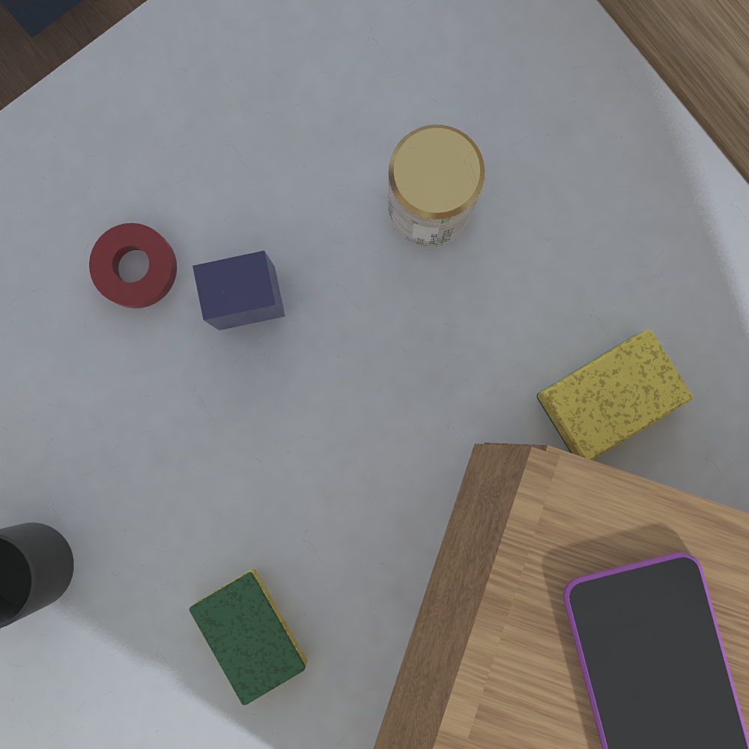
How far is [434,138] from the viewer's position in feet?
2.344

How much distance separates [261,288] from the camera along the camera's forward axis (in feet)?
2.452

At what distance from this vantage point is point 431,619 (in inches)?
26.81

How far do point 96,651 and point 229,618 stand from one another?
0.125 m

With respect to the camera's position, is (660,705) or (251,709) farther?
(251,709)

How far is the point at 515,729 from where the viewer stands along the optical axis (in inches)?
18.95

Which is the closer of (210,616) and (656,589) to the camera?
(656,589)

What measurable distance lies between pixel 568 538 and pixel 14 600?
526 mm

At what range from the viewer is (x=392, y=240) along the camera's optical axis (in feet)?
2.693

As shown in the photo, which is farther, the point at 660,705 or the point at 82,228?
the point at 82,228

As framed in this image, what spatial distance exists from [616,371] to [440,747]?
1.264ft

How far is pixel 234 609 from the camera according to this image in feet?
2.540

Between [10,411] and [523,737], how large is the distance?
0.539 metres

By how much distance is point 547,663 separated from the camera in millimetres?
483

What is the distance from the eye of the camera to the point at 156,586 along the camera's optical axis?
0.803 metres

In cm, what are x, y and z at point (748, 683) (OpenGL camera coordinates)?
(19.3, -15.9, -48.1)

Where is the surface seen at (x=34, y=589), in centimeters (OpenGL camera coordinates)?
(-26.0, -16.5, -71.7)
